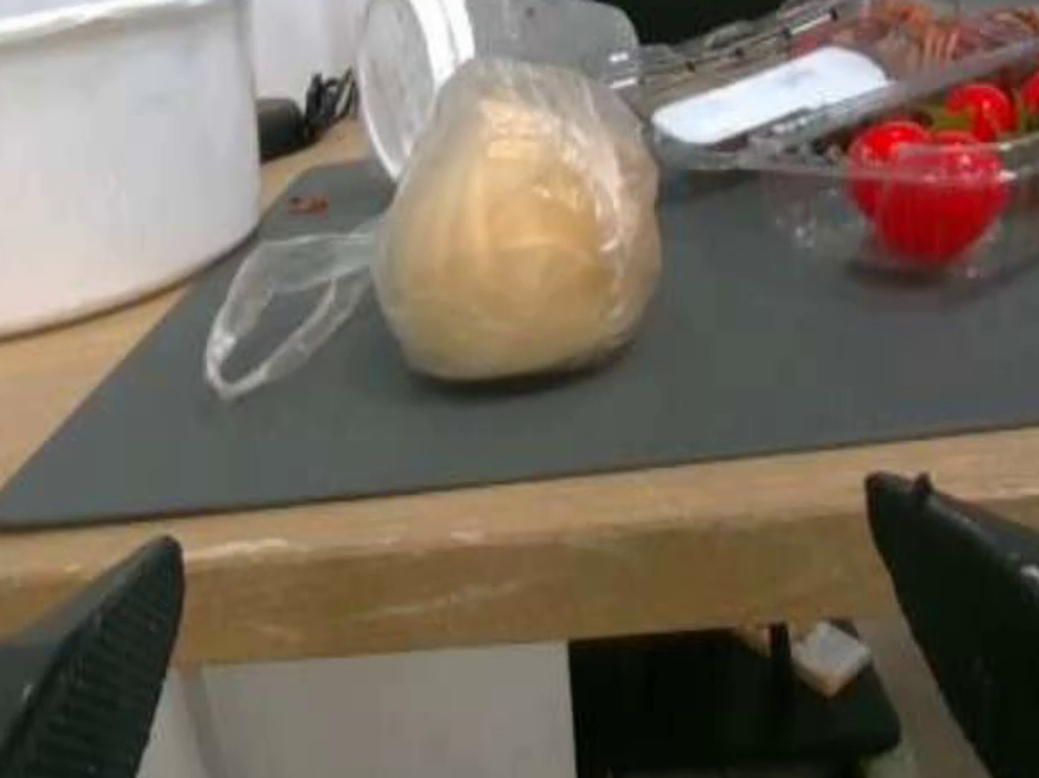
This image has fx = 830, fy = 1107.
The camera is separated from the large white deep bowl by 32.1 centimeters.
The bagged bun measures 7.6 centimeters across.
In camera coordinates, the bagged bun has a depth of 21.5 centimeters.
